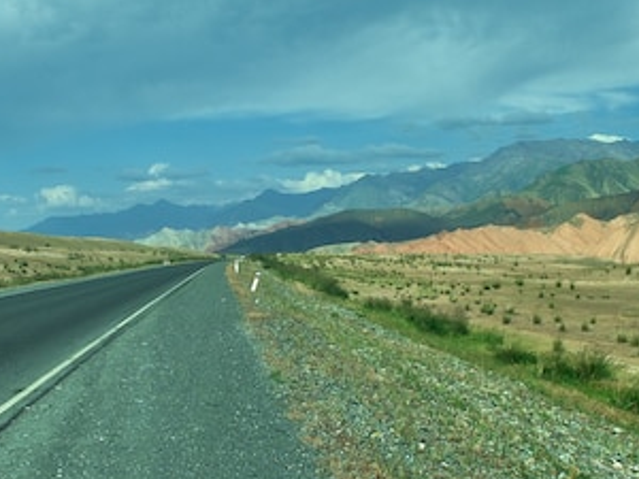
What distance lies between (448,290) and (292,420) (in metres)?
47.3

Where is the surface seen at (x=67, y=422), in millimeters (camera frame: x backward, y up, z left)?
(-9218, -2306, 3171)

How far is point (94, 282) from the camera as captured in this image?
4702cm

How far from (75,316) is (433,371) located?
13444mm

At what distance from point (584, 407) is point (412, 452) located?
6114 millimetres

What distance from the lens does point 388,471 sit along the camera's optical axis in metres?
7.28

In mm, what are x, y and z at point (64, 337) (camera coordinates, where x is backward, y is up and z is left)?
(-18062, -2428, 6273)

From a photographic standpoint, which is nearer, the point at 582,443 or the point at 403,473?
the point at 403,473

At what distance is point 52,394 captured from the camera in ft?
36.0

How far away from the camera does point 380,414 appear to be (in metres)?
10.0

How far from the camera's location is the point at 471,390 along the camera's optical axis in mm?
12921

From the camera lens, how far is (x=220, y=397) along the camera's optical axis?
11000 millimetres

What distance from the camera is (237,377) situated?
1266 centimetres

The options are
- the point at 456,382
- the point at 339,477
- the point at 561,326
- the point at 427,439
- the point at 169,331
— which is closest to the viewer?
the point at 339,477

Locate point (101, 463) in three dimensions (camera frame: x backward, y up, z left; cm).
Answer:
(-752, -229, 223)

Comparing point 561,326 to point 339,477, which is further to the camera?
point 561,326

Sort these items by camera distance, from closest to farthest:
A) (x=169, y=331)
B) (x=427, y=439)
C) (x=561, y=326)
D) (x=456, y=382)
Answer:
(x=427, y=439) → (x=456, y=382) → (x=169, y=331) → (x=561, y=326)

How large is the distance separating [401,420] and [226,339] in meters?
8.79

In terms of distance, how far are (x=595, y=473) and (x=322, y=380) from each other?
208 inches

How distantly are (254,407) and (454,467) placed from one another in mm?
3412

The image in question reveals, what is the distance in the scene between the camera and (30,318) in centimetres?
2289

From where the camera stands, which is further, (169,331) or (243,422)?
(169,331)

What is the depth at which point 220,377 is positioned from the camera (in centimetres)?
1261
